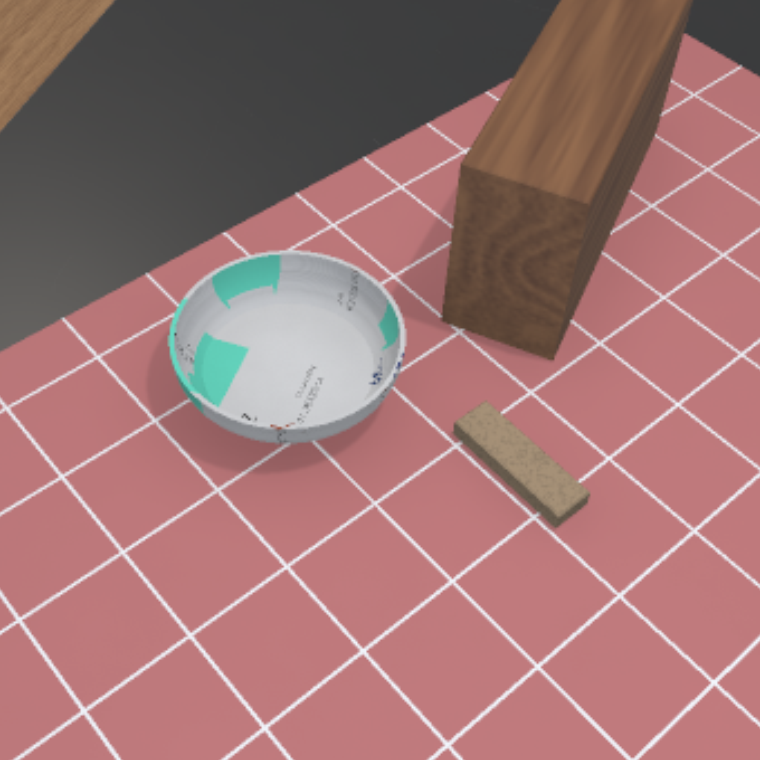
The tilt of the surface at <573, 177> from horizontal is 0 degrees.
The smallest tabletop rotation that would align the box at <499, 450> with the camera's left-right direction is 49 degrees.
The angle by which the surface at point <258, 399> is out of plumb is 90 degrees.
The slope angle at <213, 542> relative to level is 0 degrees.
